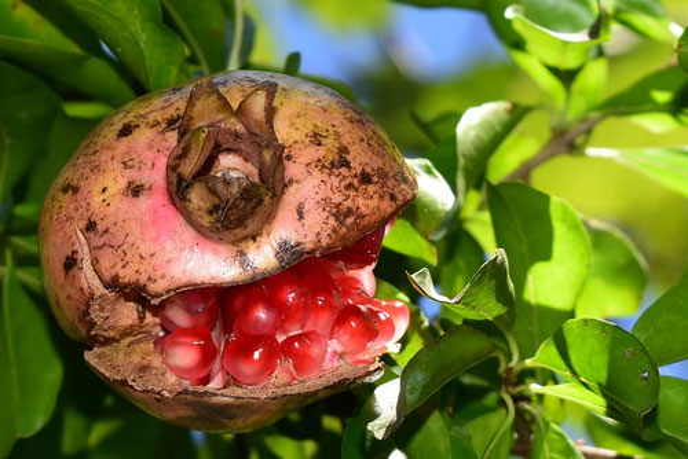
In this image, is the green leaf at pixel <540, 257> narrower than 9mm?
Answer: No
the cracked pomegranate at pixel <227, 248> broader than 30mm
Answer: Yes
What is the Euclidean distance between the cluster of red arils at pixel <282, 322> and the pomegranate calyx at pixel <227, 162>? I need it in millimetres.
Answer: 38mm
